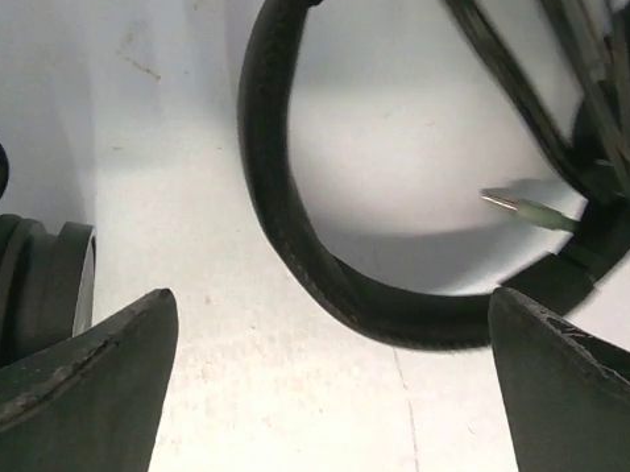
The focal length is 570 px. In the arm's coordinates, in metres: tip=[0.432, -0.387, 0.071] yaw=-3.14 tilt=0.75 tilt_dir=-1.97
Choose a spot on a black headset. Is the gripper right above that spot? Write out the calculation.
Black headset: pixel (0, 288)
Going straight down, the gripper lands at: (305, 274)
Error right in the picture ≈ -0.078 m
Error up in the picture ≈ 0.010 m (measured parallel to the ground, though from here the point appears below the landing spot)
Picture right, in the arm's axes = (cos(yaw), sin(yaw)) = (cos(-3.14), sin(-3.14)) = (-1.000, -0.002)
Picture up, in the arm's axes = (-sin(yaw), cos(yaw)) = (0.002, -1.000)
Move = error right × picture right + error up × picture up = -0.078 × (-1.000, -0.002) + 0.010 × (0.002, -1.000) = (0.078, -0.010) m
Goal = tip + move = (0.432, -0.387) + (0.078, -0.010) = (0.510, -0.397) m
Length of the move = √(0.078² + (-0.010)²) = 0.079 m
Lined up (within 0.02 m)? 0.079 ≥ 0.02, so no
